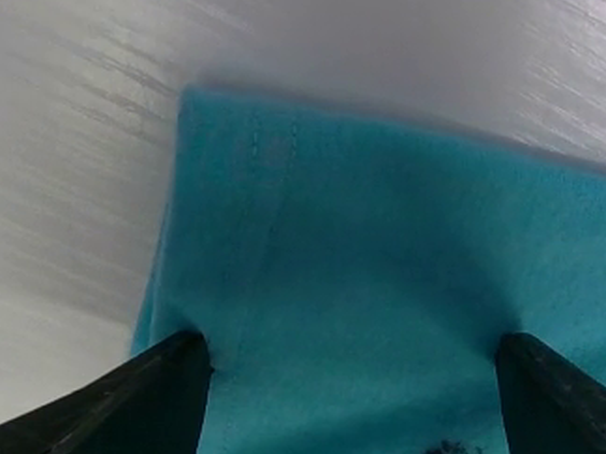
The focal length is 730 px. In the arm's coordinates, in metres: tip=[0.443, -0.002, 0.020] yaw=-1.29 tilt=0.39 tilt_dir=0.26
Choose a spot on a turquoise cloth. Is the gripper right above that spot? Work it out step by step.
Turquoise cloth: at (352, 260)
Where the gripper would land: (346, 345)
Gap right in the image ≈ 0.001 m
Gap up in the image ≈ 0.019 m
Image right, in the arm's axes = (cos(yaw), sin(yaw)) = (cos(-1.29), sin(-1.29)) = (0.277, -0.961)
Image up, in the arm's axes = (-sin(yaw), cos(yaw)) = (0.961, 0.277)
Move = gap right × image right + gap up × image up = 0.001 × (0.277, -0.961) + 0.019 × (0.961, 0.277) = (0.019, 0.004) m
Goal = tip + move = (0.443, -0.002) + (0.019, 0.004) = (0.462, 0.002) m
Length of the move = √(0.019² + 0.004²) = 0.019 m
Lined up (within 0.02 m)? 0.019 < 0.02, so yes
